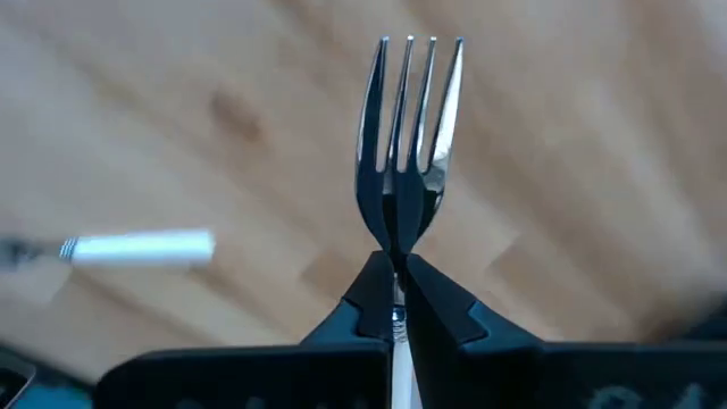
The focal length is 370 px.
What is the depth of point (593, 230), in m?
0.270
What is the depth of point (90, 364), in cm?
28.8
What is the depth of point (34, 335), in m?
0.271
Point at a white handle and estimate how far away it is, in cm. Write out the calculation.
Position in the image: (175, 248)
Endpoints: (66, 250), (213, 246)
Size in the image = √((213 - 66)² + (250 - 246)²) = 147 px
True size ≈ 9.5 cm
Distance = focal length × true size / size in the image = 370 × 9.5 / 147 = 23.9 cm
